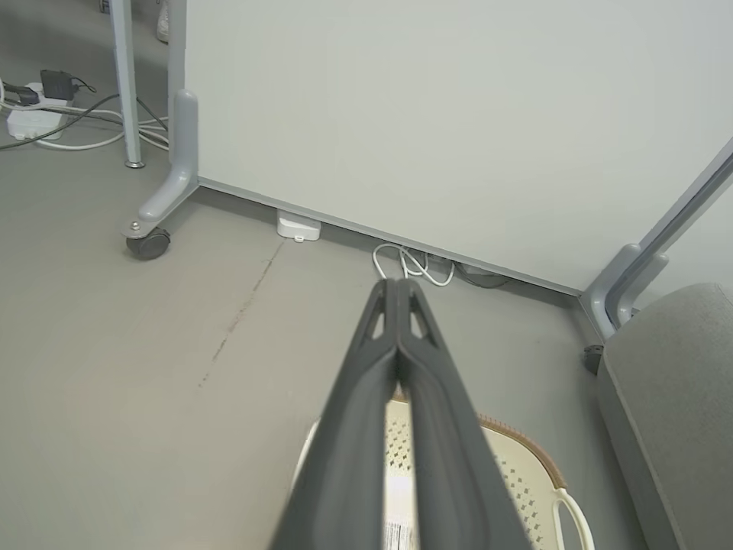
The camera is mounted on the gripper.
The depth at pixel column 493, row 199 is 0.732 metres.
Pixel column 680, row 218 has a depth from the camera of 0.703 metres.
Pixel column 158, row 473 appears at a camera distance of 0.463 metres.
